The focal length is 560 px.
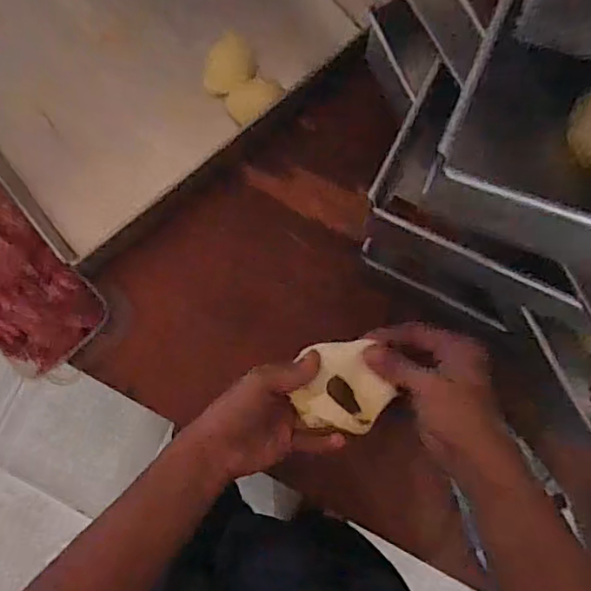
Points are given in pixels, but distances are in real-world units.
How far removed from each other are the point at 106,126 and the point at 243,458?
1.395 feet

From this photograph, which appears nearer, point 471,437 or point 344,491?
point 471,437

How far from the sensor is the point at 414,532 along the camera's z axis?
0.561m

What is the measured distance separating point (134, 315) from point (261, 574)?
289mm

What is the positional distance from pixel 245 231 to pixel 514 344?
0.942 ft

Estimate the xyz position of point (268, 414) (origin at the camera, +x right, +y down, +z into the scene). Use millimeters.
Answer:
(-22, 90, 414)

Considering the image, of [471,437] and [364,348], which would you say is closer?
[471,437]

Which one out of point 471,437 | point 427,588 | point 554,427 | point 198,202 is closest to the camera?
point 471,437

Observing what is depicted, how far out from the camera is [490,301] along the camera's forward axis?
0.521 m

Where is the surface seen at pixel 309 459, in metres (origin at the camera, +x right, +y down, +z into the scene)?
(0.013, 0.184, 0.619)

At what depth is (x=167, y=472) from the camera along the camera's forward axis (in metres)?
0.394

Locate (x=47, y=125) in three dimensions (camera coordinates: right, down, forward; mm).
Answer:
(-288, -194, 628)

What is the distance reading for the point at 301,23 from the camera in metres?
0.637

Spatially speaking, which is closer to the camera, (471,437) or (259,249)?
(471,437)

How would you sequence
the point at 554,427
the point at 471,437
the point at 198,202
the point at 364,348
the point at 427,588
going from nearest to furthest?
the point at 471,437, the point at 364,348, the point at 554,427, the point at 198,202, the point at 427,588

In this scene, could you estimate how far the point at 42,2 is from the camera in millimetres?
642

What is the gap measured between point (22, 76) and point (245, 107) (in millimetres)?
275

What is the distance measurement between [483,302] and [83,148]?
1.485 feet

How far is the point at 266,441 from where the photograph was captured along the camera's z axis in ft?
1.362

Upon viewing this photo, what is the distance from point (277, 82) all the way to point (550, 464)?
46.8cm

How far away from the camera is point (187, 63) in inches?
25.40

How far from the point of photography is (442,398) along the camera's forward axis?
39.0cm

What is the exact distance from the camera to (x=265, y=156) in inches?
23.76
